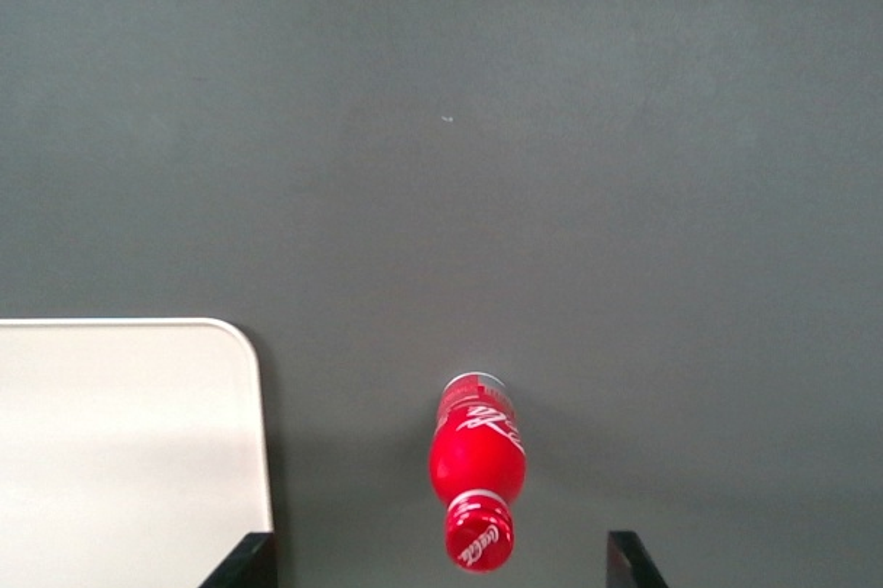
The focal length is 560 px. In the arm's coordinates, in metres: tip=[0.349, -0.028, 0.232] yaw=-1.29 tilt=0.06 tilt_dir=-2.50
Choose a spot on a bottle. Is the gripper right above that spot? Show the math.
Bottle: pixel (475, 456)
Where the gripper would land: (452, 362)
Error right in the image ≈ 0.013 m
Error up in the image ≈ -0.018 m
Image right, in the arm's axes = (cos(yaw), sin(yaw)) = (cos(-1.29), sin(-1.29)) = (0.277, -0.961)
Image up, in the arm's axes = (-sin(yaw), cos(yaw)) = (0.961, 0.277)
Move = error right × image right + error up × image up = 0.013 × (0.277, -0.961) + (-0.018) × (0.961, 0.277) = (-0.014, -0.017) m
New position = tip + move = (0.349, -0.028) + (-0.014, -0.017) = (0.335, -0.045) m
Length of the move = √((-0.014)² + (-0.017)²) = 0.022 m
Lined up (within 0.02 m)? 0.022 ≥ 0.02, so no
